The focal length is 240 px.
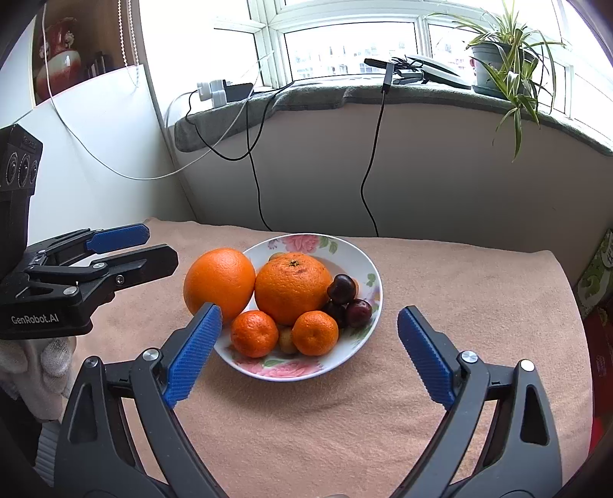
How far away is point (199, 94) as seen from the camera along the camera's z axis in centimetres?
40.6

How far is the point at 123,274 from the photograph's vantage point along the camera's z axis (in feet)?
0.298

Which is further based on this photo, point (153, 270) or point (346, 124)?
point (346, 124)

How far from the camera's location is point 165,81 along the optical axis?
42.7cm

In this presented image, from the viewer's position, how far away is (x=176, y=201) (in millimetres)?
577

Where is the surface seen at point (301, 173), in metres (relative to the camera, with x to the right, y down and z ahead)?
(-0.012, -0.130, 0.434)

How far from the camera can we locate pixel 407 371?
0.171m

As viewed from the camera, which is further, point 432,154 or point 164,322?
point 432,154

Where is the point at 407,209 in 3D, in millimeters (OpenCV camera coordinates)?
(186, -60, 412)

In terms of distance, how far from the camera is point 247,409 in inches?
6.45

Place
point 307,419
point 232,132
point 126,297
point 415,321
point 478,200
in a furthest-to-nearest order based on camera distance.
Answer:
point 232,132 → point 478,200 → point 126,297 → point 307,419 → point 415,321

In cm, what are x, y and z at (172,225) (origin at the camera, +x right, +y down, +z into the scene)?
(-28.4, -3.6, 43.8)

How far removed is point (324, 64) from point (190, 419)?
4.282 ft

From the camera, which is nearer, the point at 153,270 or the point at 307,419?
the point at 153,270

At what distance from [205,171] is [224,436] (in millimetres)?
535

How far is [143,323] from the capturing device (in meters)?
0.250

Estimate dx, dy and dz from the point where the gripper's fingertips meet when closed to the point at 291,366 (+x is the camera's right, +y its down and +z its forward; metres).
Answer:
(-0.014, 0.065, 0.044)

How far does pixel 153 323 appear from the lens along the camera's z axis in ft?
0.820

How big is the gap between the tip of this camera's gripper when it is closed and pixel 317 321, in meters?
0.051

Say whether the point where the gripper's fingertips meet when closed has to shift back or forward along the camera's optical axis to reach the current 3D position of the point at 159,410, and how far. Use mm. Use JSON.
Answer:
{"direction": "back", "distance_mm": 86}

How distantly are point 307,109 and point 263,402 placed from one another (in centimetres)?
41.3

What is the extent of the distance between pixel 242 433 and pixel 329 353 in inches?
4.14

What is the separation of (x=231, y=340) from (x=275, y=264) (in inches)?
3.29

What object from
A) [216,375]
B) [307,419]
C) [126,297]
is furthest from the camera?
[126,297]

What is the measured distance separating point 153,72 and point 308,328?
66.3 cm

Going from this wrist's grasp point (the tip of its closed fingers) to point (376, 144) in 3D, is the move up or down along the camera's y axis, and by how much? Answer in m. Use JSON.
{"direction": "up", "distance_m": 0.198}

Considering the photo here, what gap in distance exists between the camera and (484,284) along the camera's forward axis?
0.218 metres
